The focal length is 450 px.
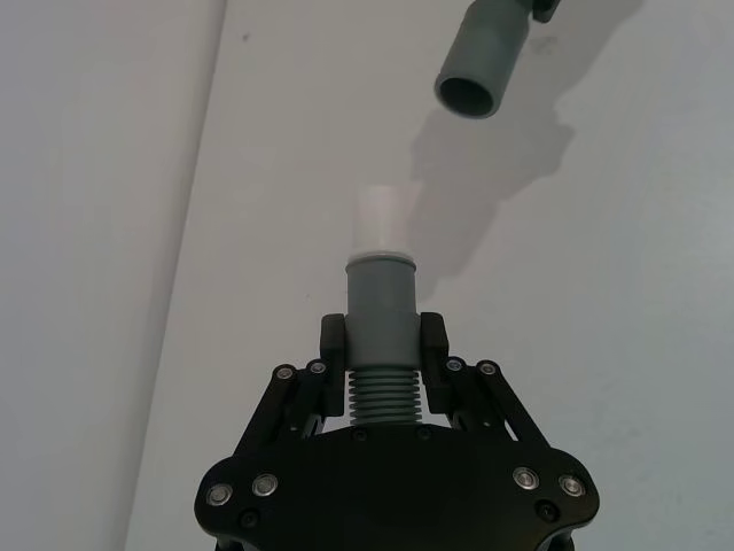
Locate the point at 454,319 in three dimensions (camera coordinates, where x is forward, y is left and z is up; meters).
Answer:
(0.257, -0.049, -0.029)

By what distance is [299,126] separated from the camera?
35.4 cm

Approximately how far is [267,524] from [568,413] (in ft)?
0.582

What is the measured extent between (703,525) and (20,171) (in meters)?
0.414

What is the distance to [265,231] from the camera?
1.118 ft

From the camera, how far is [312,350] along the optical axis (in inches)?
11.53

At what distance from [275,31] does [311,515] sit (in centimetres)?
40.4

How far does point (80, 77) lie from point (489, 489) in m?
0.387

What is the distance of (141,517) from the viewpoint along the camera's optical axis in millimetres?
312

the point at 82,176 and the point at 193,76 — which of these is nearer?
the point at 82,176

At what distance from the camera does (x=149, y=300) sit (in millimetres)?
371

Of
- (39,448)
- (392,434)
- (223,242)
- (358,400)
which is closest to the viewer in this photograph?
(392,434)

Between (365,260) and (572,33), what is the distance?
0.713 ft

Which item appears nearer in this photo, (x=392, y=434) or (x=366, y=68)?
(x=392, y=434)

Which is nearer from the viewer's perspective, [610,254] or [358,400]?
[358,400]

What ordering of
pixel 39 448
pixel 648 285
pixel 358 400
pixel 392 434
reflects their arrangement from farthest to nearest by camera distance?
pixel 39 448 → pixel 648 285 → pixel 358 400 → pixel 392 434

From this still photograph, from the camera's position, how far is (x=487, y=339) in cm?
24.6

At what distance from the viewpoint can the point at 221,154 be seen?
15.28 inches

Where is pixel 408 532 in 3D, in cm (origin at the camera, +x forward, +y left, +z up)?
(8.0, -0.7, -4.7)

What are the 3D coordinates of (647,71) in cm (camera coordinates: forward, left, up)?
(24.5, -15.3, 10.8)

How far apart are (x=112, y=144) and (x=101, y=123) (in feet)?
0.054

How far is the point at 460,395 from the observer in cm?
13.0

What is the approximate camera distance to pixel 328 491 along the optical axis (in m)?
0.088
